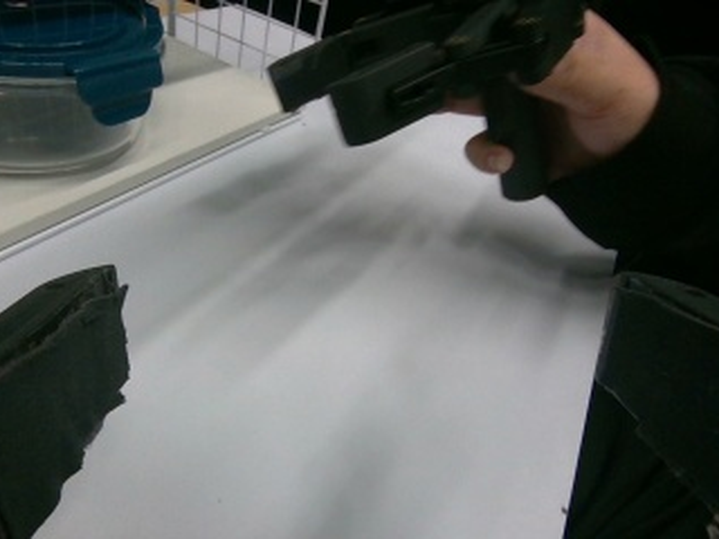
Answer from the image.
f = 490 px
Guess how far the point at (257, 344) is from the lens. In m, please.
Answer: 0.226 metres or so.
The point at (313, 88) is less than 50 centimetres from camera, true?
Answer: yes
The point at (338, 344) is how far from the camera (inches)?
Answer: Somewhere near 9.4 inches.
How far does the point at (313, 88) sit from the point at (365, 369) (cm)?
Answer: That's roughly 14.1 centimetres.
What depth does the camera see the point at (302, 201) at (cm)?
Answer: Maybe 32.4 centimetres.
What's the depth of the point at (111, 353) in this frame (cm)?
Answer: Looks like 7.7 centimetres.
